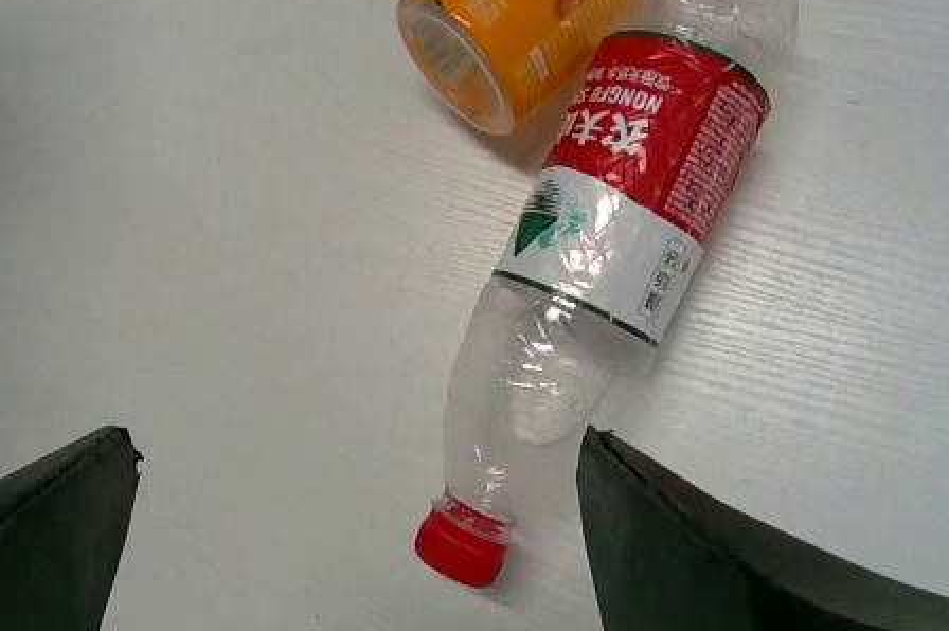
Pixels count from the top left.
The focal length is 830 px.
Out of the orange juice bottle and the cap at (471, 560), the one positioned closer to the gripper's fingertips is the cap.
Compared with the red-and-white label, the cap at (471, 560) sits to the left in the photo.
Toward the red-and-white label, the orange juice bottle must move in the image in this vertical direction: down.
